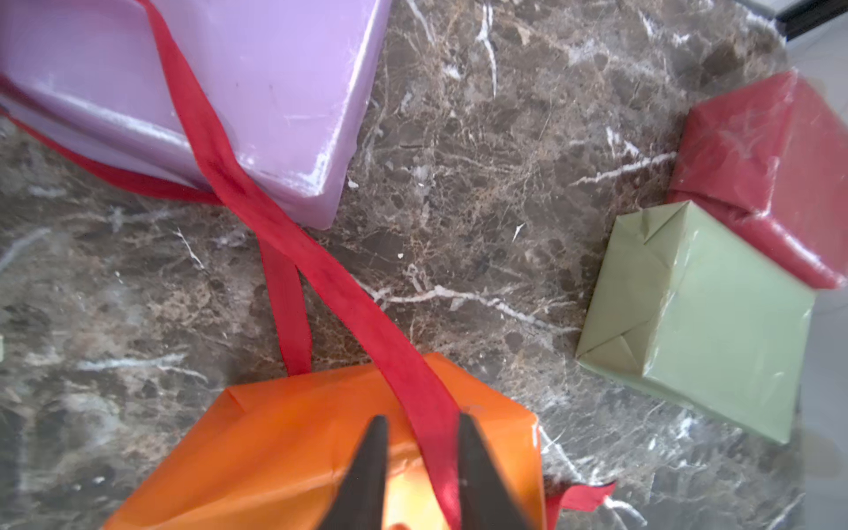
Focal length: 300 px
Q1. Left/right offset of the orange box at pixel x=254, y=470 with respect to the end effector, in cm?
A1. 5.4 centimeters to the left

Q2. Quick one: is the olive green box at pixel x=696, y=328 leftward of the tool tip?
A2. no

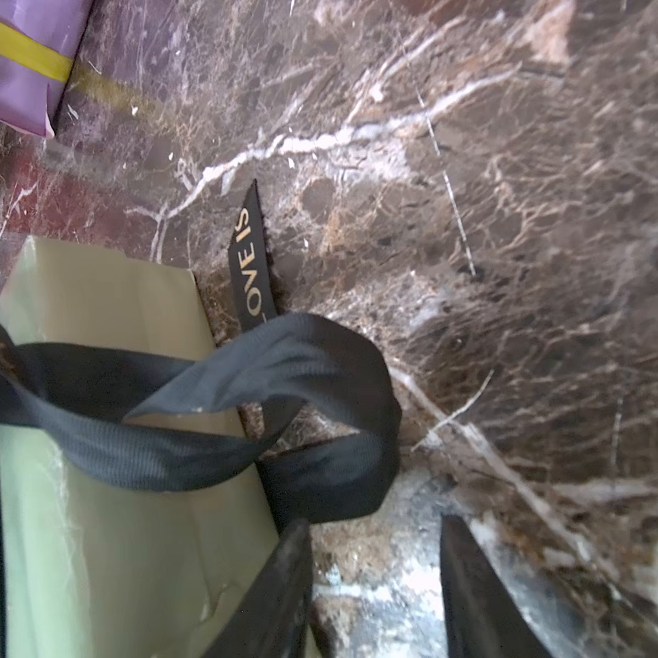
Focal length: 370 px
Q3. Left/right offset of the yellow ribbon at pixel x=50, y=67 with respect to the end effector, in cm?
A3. 24.1 centimeters to the left

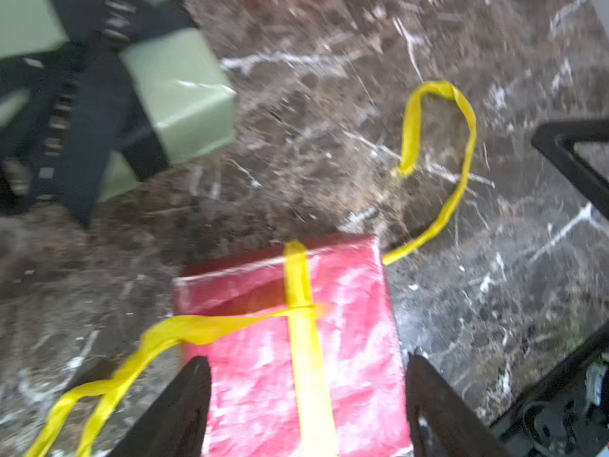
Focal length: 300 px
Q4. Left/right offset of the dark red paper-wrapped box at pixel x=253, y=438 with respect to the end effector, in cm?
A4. 3.0 centimeters to the left

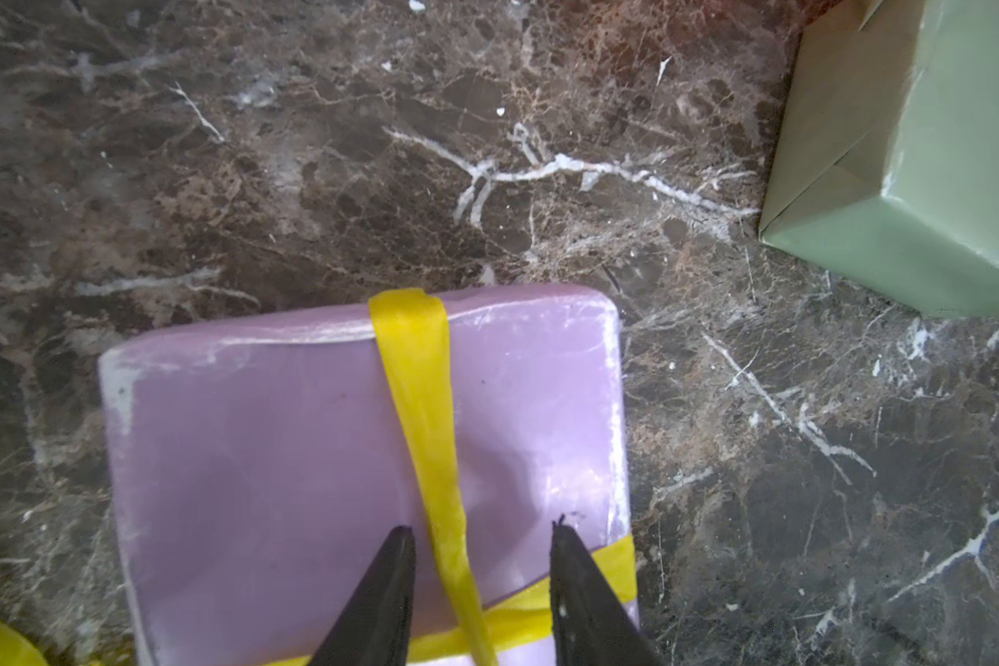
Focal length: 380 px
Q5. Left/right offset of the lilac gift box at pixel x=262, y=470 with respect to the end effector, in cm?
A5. 4.9 centimeters to the left

